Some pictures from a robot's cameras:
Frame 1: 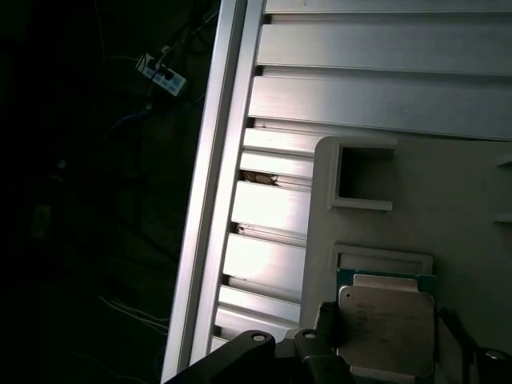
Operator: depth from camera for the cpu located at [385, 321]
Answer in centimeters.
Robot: 14.5 cm
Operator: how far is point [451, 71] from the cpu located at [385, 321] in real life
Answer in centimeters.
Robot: 15.5 cm
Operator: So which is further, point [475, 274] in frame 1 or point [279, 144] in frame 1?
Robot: point [279, 144] in frame 1
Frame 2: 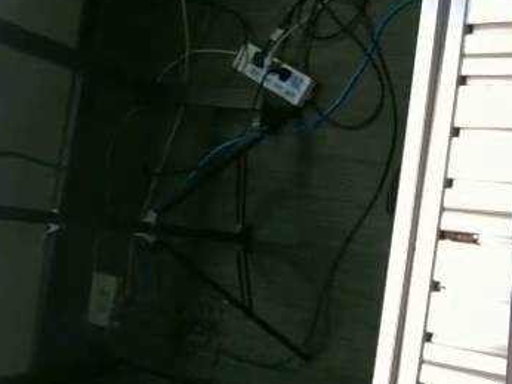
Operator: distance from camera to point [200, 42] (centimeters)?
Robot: 133.1 cm
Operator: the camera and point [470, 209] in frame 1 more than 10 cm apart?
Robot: yes
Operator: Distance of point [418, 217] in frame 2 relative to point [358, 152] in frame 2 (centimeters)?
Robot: 75.7 cm
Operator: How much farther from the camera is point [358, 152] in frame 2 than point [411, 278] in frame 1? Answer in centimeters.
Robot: 96.4 cm
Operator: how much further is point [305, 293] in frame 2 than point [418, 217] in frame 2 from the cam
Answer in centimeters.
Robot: 75.6 cm
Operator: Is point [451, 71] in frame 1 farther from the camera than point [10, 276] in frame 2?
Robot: no
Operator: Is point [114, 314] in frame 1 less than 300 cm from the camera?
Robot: yes
